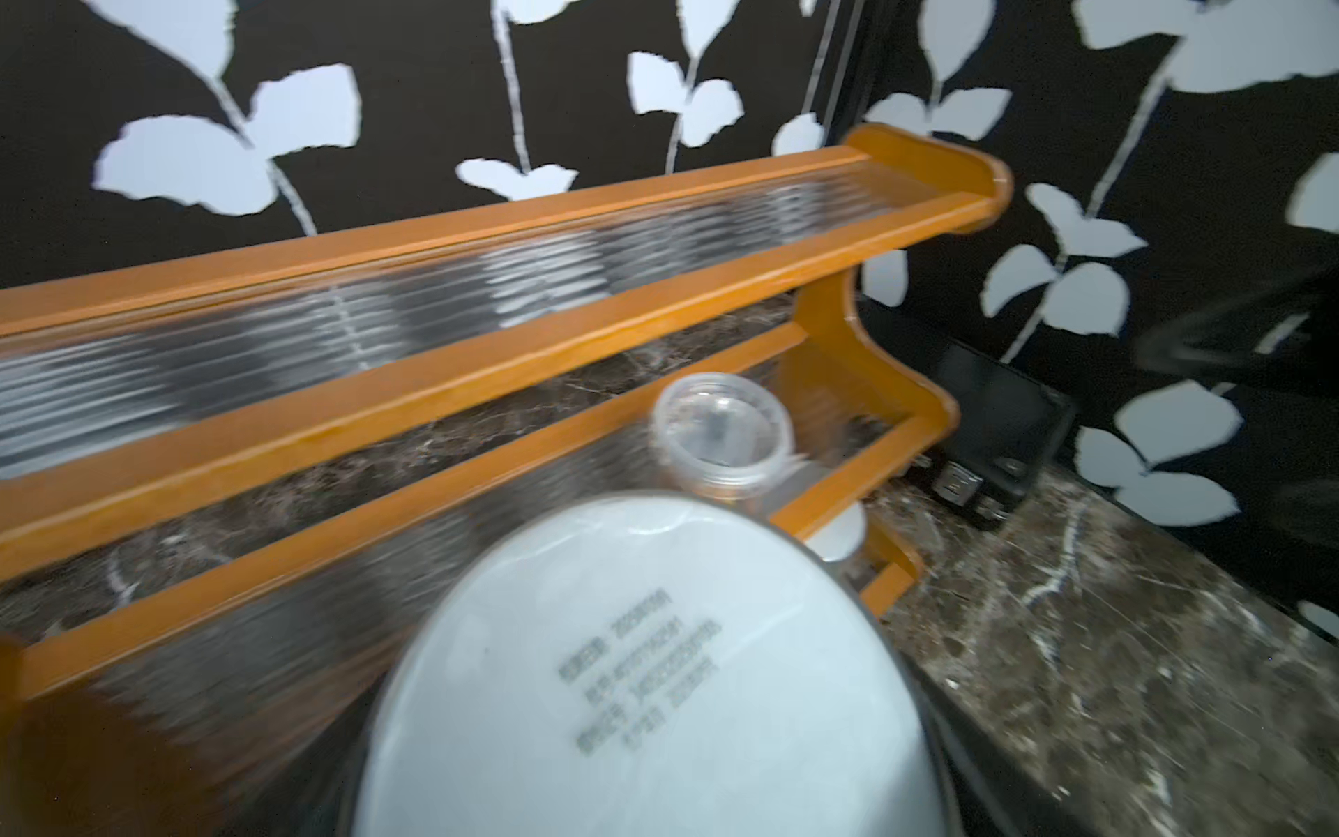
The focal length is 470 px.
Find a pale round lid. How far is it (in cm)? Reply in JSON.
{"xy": [648, 678], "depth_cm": 7.0}
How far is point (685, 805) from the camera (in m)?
0.06
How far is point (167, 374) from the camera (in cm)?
12.2
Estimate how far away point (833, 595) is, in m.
0.08
